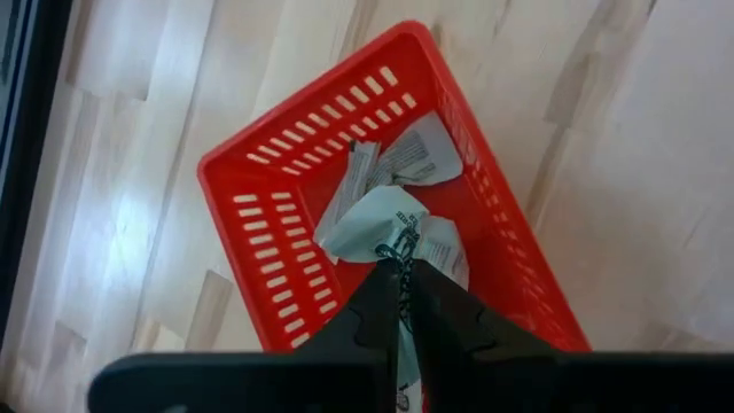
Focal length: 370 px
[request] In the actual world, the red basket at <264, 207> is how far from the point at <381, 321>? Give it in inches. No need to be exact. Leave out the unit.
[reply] 5
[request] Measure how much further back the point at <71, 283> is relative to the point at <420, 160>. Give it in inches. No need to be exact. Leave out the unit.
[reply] 5
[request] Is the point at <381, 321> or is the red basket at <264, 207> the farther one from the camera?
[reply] red basket at <264, 207>
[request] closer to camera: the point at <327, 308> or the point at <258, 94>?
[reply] point at <327, 308>
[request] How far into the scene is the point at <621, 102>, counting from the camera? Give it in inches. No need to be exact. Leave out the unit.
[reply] 6
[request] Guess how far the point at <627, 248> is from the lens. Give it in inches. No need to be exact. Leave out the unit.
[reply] 6
